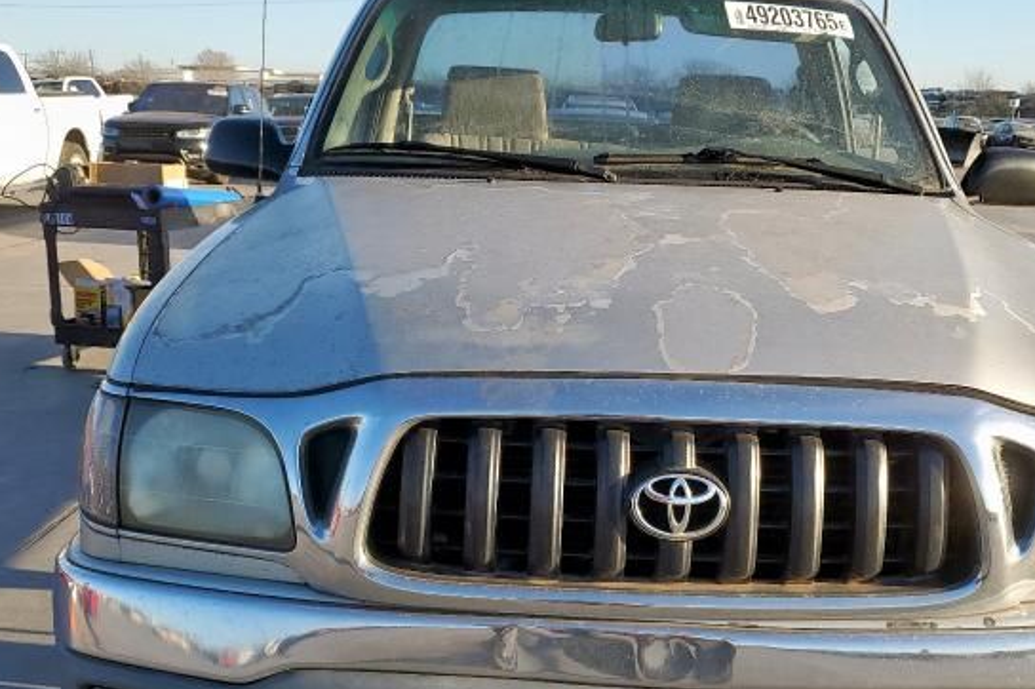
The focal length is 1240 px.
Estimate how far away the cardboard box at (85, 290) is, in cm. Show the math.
Edge pixels: (85, 258), (85, 318)
Actual size ≈ 32.1 cm
Apparent size = 318 - 258 = 60 px
Depth = focal length * actual size / apparent size = 1240 * 32.1 / 60 = 663.4 cm
